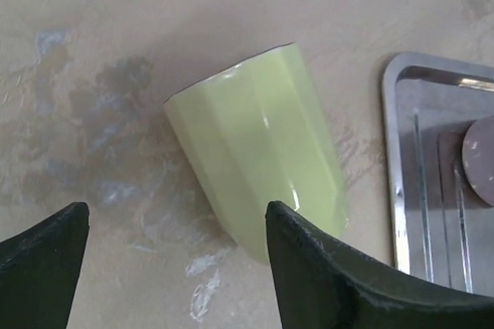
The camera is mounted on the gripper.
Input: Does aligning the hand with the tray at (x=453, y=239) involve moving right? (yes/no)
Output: Yes.
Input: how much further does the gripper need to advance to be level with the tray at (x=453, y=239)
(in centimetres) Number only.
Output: 7.9
